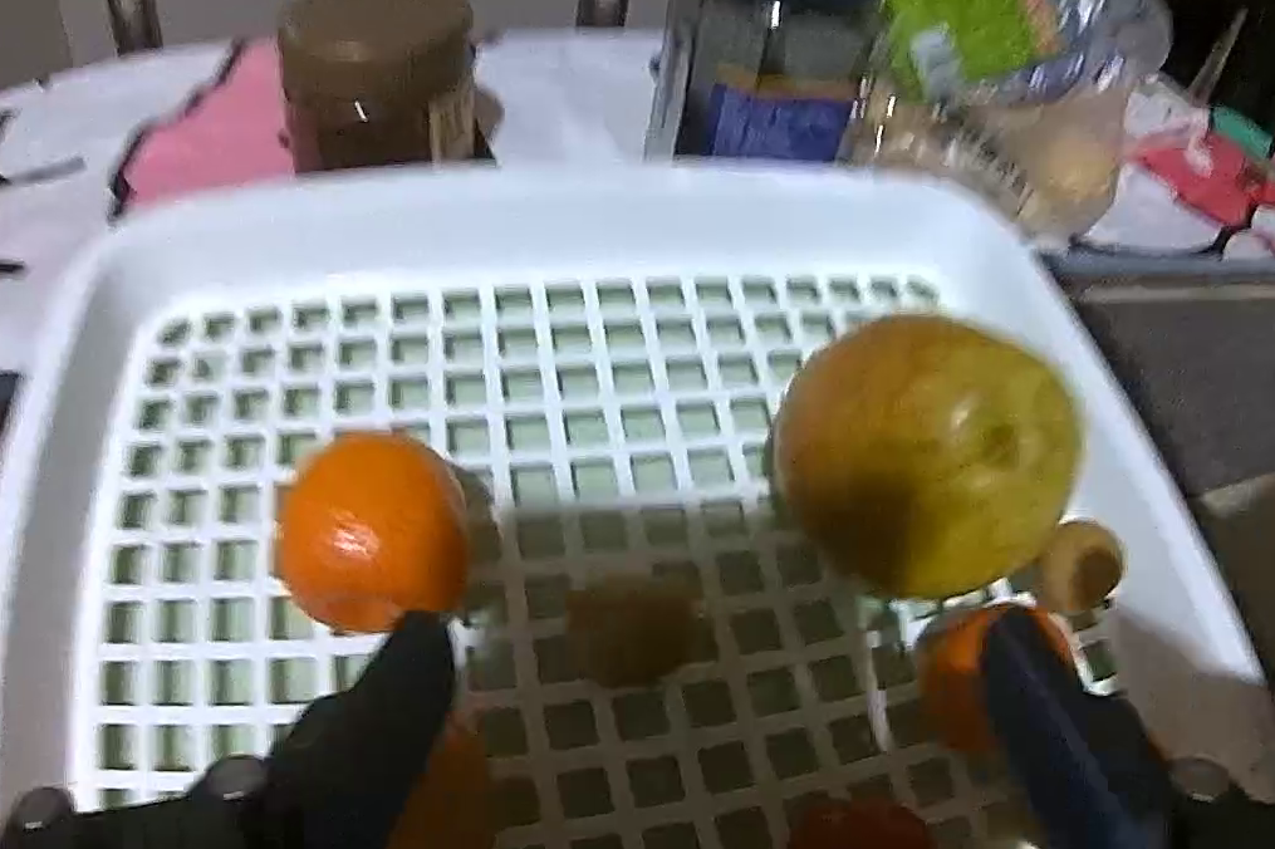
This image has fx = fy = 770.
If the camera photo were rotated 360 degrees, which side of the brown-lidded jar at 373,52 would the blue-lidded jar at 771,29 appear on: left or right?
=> right
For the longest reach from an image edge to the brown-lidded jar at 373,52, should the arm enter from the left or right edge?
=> right
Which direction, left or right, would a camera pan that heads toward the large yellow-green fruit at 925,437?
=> right
